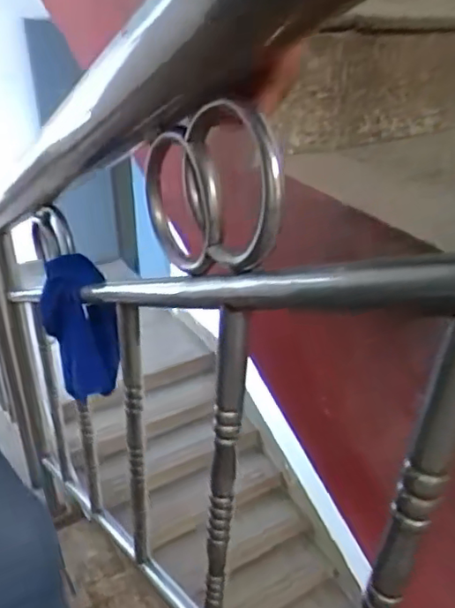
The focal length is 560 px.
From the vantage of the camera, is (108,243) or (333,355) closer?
(333,355)

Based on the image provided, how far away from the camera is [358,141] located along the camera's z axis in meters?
0.713

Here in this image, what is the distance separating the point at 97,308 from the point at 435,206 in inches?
17.07

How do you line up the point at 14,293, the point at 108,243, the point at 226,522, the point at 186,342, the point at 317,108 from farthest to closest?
the point at 186,342 → the point at 14,293 → the point at 108,243 → the point at 317,108 → the point at 226,522

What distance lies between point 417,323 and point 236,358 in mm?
166

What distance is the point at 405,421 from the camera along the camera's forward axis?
1.762ft

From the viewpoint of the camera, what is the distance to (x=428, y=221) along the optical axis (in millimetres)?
610

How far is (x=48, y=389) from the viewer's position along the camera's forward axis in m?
1.137

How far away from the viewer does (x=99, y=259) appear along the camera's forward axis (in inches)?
29.47

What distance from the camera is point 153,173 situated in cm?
48.3

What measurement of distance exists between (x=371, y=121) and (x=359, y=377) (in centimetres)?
33.6

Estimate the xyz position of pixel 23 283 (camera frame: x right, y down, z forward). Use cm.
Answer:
(-42.7, -4.1, 121.0)

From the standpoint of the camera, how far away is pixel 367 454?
60.8 centimetres

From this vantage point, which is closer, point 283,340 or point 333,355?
point 333,355

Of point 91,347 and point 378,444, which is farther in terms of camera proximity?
point 91,347

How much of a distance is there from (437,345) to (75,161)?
15.84 inches

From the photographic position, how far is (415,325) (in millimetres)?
482

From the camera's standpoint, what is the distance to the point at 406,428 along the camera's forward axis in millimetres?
540

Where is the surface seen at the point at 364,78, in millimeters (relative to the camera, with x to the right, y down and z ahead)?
(168, -274, 701)

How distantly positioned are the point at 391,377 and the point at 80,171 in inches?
15.18

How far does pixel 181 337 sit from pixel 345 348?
1685 mm

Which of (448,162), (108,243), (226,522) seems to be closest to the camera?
(226,522)

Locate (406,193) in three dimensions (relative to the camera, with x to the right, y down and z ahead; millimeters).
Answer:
(206, -126, 647)
